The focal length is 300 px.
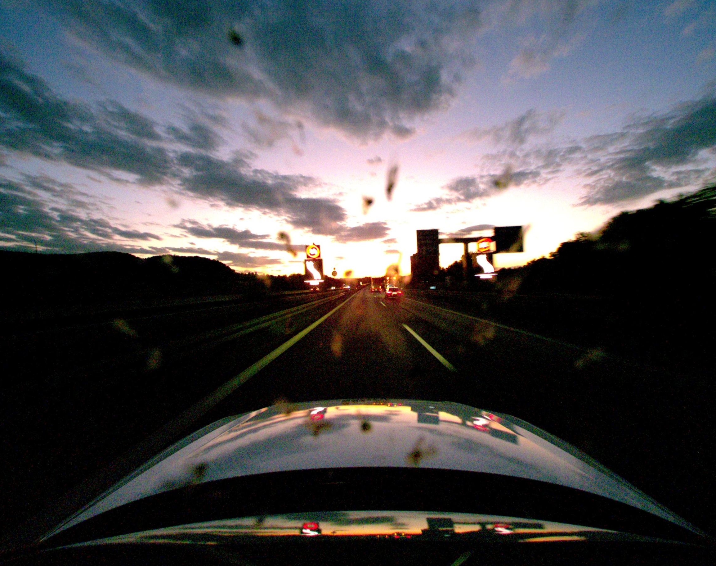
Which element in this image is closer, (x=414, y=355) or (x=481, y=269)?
(x=414, y=355)

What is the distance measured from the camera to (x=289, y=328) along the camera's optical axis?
10.7 m

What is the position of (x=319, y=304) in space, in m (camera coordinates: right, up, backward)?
(-2.47, -1.34, -19.15)

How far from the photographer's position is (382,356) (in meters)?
6.57

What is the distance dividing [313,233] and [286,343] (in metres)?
21.2

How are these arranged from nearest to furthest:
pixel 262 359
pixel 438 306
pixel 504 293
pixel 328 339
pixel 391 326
pixel 262 359 < pixel 328 339 < pixel 391 326 < pixel 504 293 < pixel 438 306

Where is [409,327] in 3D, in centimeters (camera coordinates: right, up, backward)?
(194, -165, -1133)

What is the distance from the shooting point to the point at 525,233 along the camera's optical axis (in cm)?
3885

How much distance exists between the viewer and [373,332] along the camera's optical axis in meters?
10.2

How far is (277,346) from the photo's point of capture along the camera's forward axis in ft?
25.5

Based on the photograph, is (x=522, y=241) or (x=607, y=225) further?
(x=607, y=225)

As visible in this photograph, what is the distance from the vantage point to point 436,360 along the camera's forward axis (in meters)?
6.17

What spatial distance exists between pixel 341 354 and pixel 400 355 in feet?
4.36

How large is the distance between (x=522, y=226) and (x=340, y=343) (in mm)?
38636

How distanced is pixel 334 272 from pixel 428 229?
44.4 ft

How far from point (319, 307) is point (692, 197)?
44.5 metres

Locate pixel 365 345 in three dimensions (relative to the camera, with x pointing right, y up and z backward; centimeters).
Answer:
(18, -165, -805)

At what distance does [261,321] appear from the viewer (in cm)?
870

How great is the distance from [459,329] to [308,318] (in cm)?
711

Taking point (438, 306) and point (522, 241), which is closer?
point (438, 306)

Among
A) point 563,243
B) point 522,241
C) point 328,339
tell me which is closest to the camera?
point 328,339

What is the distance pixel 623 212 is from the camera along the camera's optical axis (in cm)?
4516

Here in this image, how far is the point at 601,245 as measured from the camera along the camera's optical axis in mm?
46395
